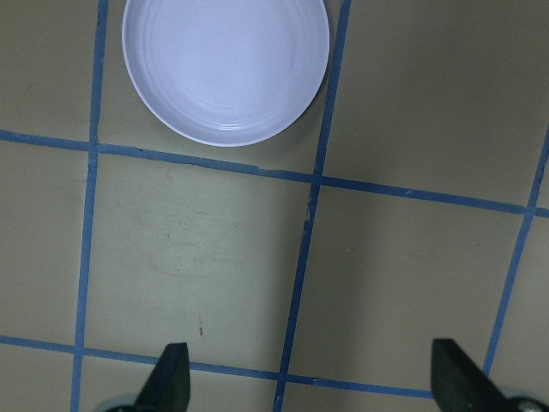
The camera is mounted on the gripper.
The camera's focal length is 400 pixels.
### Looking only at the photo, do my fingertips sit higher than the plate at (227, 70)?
No

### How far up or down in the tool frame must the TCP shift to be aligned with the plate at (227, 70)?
6.7 in up

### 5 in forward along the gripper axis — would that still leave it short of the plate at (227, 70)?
Yes

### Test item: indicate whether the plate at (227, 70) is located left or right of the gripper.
left

